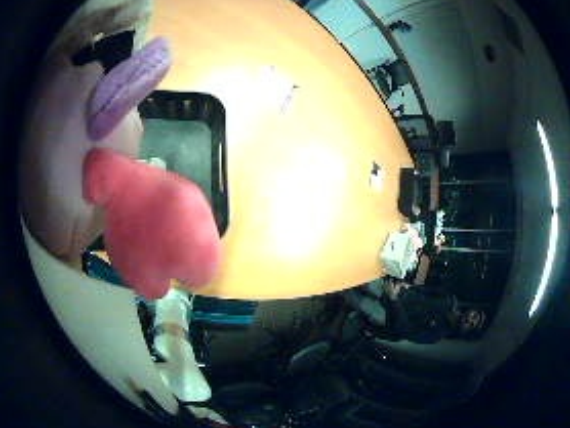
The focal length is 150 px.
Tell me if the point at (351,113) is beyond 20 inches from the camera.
Yes.
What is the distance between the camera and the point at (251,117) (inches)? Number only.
15.5
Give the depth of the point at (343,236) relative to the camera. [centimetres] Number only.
71.1
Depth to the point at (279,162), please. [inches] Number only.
18.6
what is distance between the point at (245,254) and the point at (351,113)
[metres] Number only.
0.810
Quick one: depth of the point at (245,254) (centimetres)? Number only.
46.2
